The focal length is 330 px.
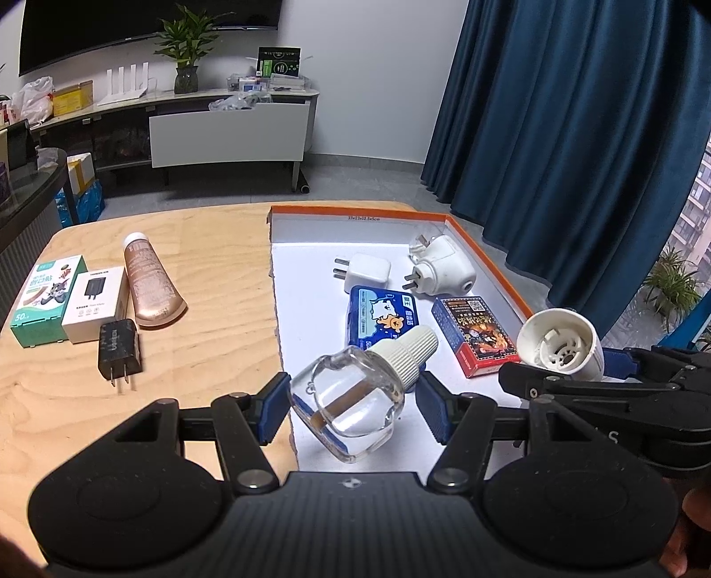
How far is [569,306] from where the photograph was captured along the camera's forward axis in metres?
1.045

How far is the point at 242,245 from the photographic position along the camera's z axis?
0.366 meters

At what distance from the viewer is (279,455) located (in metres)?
0.201

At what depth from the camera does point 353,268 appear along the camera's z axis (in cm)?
31.4

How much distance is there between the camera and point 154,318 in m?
0.252

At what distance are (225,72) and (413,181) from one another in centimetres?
115.1

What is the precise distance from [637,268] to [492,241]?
2.236ft

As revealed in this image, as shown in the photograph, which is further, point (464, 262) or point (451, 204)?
point (451, 204)

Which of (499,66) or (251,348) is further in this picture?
(499,66)

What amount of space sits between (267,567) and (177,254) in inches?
14.48

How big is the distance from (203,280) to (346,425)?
0.255 meters

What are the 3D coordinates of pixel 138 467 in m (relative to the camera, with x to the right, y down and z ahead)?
(-0.046, 0.035, 0.053)

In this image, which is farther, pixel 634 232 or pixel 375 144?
pixel 375 144

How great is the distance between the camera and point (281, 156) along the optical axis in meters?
1.145

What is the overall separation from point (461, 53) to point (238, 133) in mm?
1128

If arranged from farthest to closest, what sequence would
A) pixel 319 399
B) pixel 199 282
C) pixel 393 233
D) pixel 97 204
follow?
pixel 97 204
pixel 393 233
pixel 199 282
pixel 319 399

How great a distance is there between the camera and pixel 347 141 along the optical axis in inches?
63.94

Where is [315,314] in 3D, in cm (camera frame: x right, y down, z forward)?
(-3.5, 0.9, 29.9)

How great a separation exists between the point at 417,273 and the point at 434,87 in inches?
64.53

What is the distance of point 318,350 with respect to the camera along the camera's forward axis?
269mm

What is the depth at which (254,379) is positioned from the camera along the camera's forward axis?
0.780ft

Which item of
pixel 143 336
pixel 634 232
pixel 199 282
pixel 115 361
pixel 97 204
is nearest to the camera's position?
pixel 115 361

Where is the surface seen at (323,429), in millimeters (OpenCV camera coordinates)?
(-12, 47, 117)
